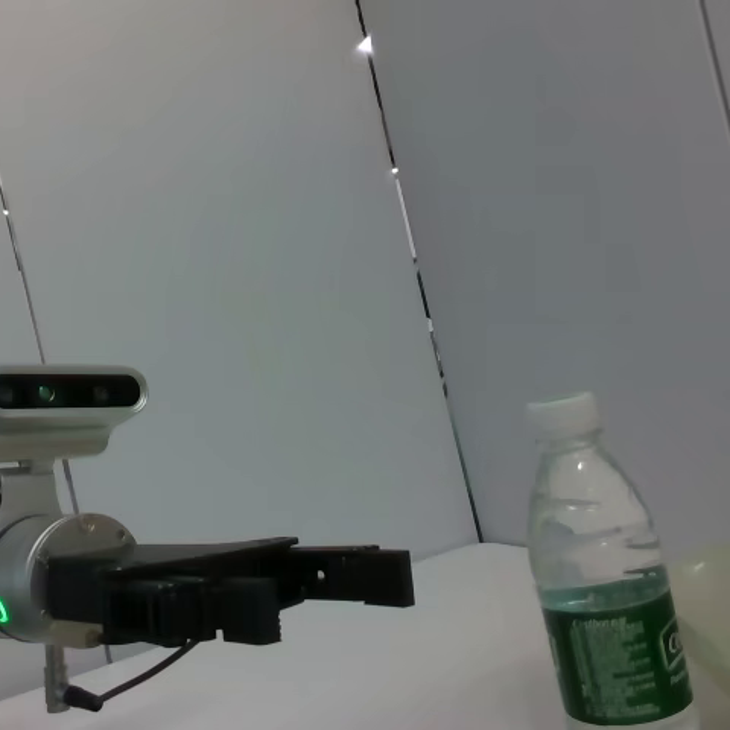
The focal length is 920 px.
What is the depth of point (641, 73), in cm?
66.9
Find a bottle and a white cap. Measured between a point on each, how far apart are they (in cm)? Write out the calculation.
Bottle: at (593, 543), depth ≈ 42.3 cm
White cap: at (569, 417), depth ≈ 43.3 cm
Offset in the image plane ≈ 5.7 cm
Depth offset = 43.3 − 42.3 = 1.0 cm
Total distance = √(offset in the image plane² + depth offset²) = √(5.7² + 1.0²) = 5.8 cm
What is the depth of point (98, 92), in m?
0.881
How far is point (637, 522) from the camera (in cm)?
42.7
